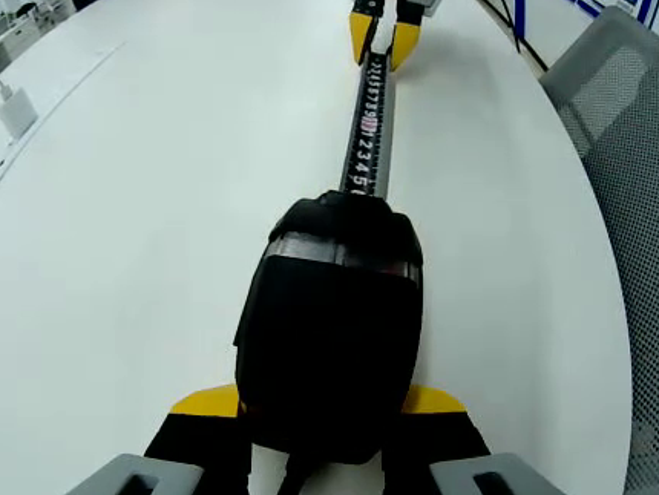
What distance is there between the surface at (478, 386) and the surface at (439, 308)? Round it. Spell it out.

Five centimetres.

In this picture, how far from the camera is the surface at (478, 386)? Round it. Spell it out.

Thirteen centimetres.

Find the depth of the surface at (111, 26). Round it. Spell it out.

Forty-two centimetres.

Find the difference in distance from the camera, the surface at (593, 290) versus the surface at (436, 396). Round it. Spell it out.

Six centimetres.

